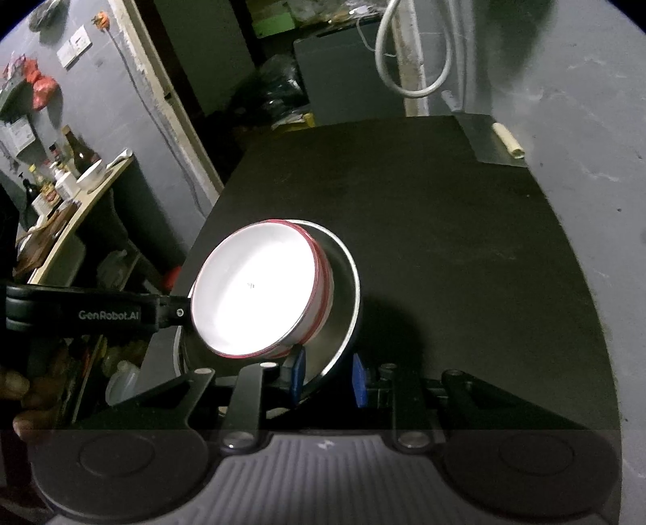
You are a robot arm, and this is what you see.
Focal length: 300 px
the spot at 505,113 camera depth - 37.4 cm
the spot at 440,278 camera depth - 27.1 cm
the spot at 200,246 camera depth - 38.8 cm
